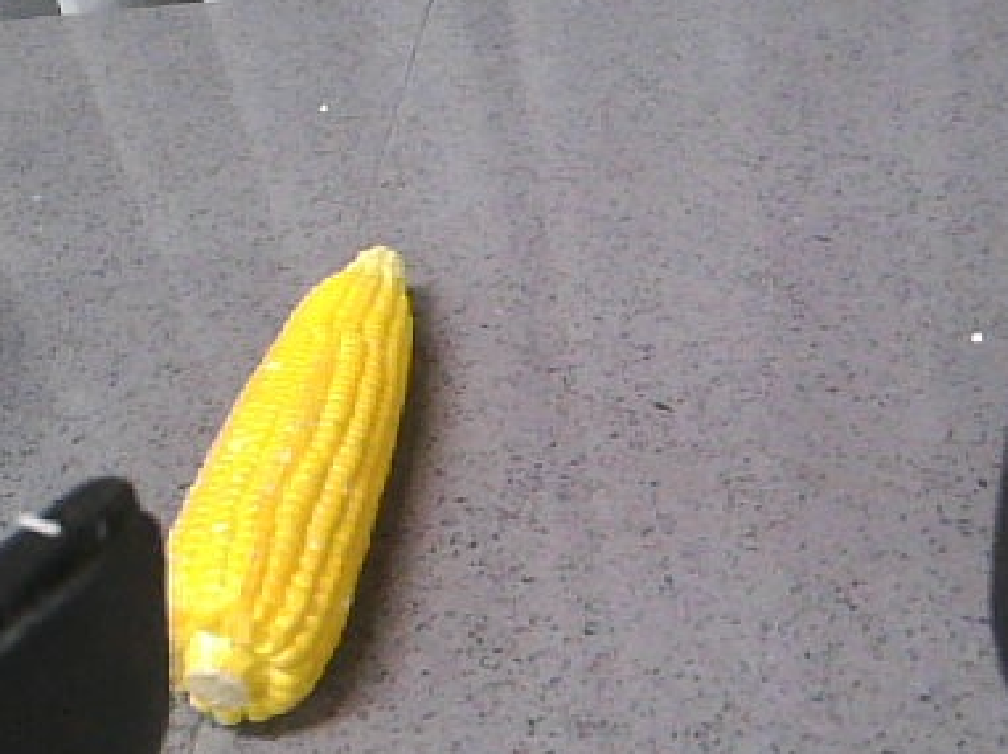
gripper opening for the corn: 50 mm
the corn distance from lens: 348 mm
